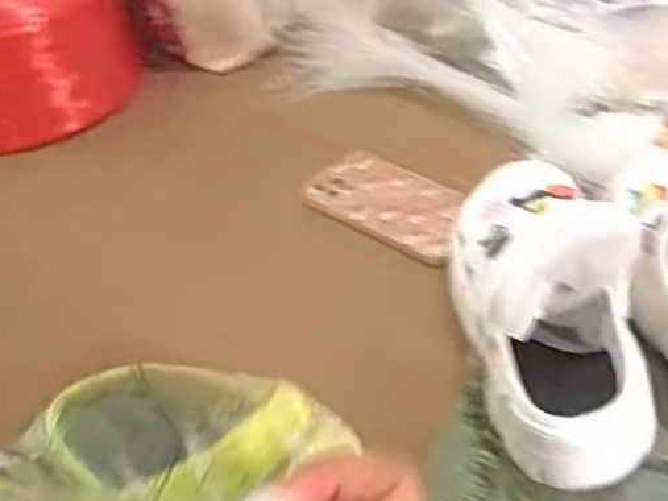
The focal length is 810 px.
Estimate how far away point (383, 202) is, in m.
0.705
